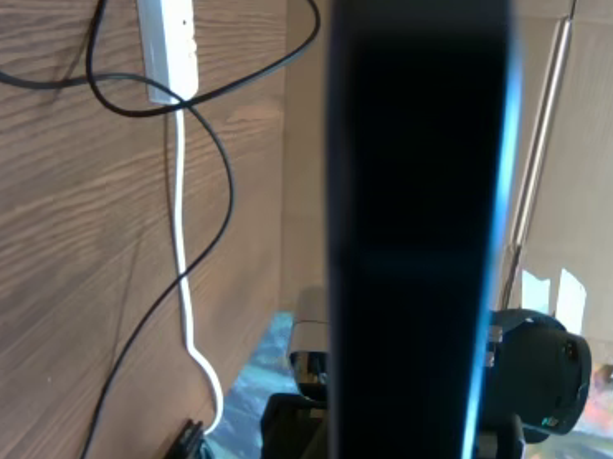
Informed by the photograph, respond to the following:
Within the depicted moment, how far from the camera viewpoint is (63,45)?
0.405m

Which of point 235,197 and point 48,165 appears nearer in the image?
point 48,165

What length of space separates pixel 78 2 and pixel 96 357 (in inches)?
11.40

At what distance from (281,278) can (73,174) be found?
0.666 meters

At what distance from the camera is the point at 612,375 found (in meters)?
0.995

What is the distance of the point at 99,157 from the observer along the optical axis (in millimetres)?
463

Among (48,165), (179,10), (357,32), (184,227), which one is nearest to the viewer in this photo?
(357,32)

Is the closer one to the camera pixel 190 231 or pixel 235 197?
pixel 190 231

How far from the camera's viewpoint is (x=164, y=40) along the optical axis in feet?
1.614

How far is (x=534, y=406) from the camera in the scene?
0.875ft

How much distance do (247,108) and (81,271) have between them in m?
0.385

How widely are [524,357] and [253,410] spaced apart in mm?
1036

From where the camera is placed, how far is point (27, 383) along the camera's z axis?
413 mm

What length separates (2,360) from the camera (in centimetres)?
38.7

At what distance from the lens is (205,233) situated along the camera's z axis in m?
0.690

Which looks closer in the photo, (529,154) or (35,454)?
(35,454)

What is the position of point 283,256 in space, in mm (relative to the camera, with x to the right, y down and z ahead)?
(-41, 53, 1053)

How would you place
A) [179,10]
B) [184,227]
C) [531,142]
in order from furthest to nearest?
[531,142] > [184,227] > [179,10]

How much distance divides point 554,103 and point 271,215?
511 millimetres

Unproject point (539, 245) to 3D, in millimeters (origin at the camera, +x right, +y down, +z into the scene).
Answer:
(425, 28, 935)

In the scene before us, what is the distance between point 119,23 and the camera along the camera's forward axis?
465mm

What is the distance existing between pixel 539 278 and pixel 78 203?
808 millimetres

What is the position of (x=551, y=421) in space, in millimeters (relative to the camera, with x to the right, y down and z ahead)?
(129, 102, 268)
